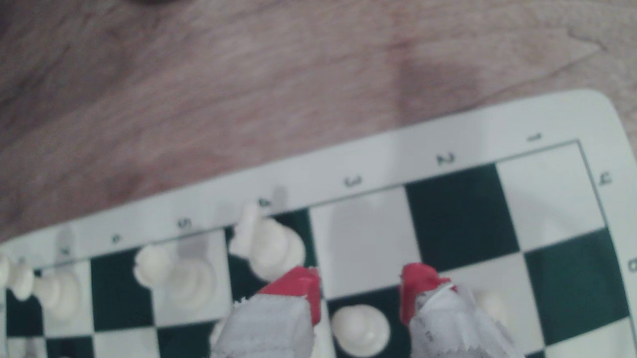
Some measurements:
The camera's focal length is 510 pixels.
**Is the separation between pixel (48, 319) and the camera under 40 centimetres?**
yep

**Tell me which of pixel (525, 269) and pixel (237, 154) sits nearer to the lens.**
pixel (525, 269)

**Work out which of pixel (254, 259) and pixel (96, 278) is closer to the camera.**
pixel (254, 259)

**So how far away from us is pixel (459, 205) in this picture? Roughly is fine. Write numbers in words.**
eighteen centimetres

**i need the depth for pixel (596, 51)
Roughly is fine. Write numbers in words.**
twenty centimetres

